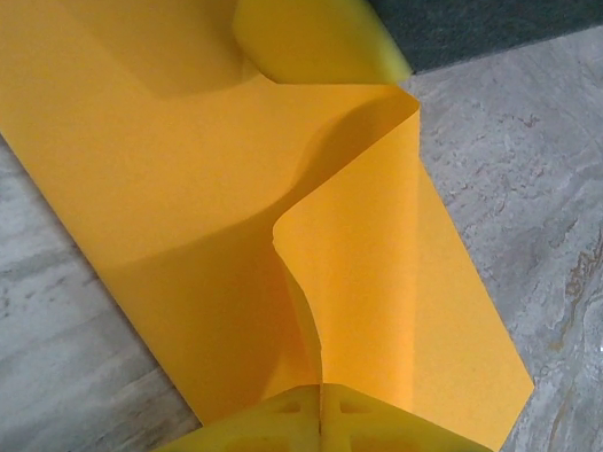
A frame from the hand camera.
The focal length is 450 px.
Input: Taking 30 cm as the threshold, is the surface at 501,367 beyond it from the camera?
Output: no
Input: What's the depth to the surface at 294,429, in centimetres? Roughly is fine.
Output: around 7 cm
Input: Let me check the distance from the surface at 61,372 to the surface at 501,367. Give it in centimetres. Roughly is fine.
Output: around 13 cm
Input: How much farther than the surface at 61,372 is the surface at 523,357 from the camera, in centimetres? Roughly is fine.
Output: around 7 cm
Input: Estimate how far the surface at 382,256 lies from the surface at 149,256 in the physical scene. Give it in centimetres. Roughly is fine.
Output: around 6 cm
